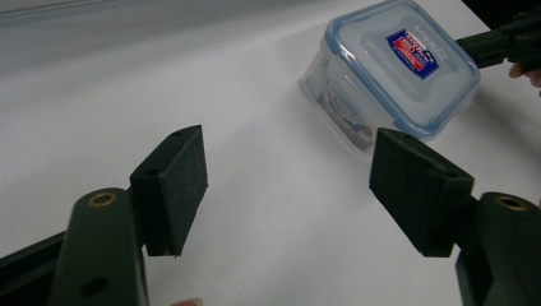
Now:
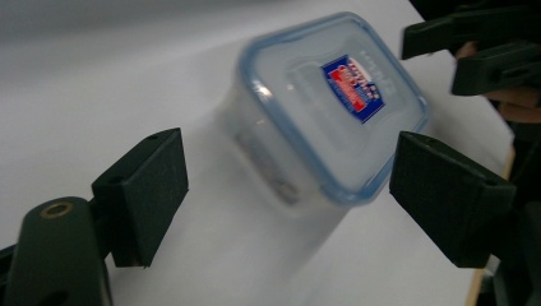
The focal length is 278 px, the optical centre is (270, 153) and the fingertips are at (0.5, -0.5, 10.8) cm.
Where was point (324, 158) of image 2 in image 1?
[396, 100]
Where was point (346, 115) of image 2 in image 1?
[409, 72]
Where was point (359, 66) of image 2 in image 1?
[415, 38]
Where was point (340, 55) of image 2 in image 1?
[399, 29]
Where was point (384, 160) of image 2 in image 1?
[443, 107]
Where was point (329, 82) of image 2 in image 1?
[394, 48]
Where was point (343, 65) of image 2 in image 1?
[403, 37]
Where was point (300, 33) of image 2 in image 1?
[368, 13]
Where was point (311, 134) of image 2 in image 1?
[385, 84]
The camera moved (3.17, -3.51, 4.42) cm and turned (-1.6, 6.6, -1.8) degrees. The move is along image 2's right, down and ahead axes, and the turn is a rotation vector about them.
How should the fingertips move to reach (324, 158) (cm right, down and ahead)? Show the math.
Same point in image 1: (396, 100)
Lens distortion: small
With the camera's turn undone = (396, 100) rotated by (1.6, -6.6, 1.8) degrees = (361, 98)
Parallax in y = 98 - 158 = -60 px
Pixels from centre = 98 - 153 = -55 px
Depth = (focal length * move down - pixels from centre * move ahead) / parallax = (278 * (-3.51) - (-55) * 4.42) / (-60) = (-975.78 - (-243.1)) / (-60) = -732.68 / (-60) = 12.2 cm
Right of the camera = (x - centre x) * depth / focal length = (324 - 270) * 12.2 / 278 = 2.4 cm
Down from the camera = (y - centre y) * depth / focal length = (158 - 153) * 12.2 / 278 = 0.2 cm
From the fingertips = (right, down, depth) - fingertips = (2.4, 0.2, 12.2) - (0.5, -0.5, 10.8) = (1.9, 0.7, 1.4) cm
Between the fingers? maybe
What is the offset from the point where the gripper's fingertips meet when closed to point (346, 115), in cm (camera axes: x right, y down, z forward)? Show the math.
Same point in image 1: (409, 72)
Lens distortion: small
With the camera's turn undone = (409, 72) rotated by (1.6, -6.6, 1.8) degrees = (374, 71)
Parallax in y = 71 - 115 = -44 px
Pixels from centre = 71 - 153 = -82 px
Depth = (focal length * move down - pixels from centre * move ahead) / parallax = (278 * (-3.51) - (-82) * 4.42) / (-44) = (-975.78 - (-362.44)) / (-44) = -613.34 / (-44) = 13.9 cm
Right of the camera = (x - centre x) * depth / focal length = (346 - 270) * 13.9 / 278 = 3.8 cm
Down from the camera = (y - centre y) * depth / focal length = (115 - 153) * 13.9 / 278 = -1.9 cm
From the fingertips = (right, down, depth) - fingertips = (3.8, -1.9, 13.9) - (0.5, -0.5, 10.8) = (3.3, -1.4, 3.1) cm
Between the fingers? no
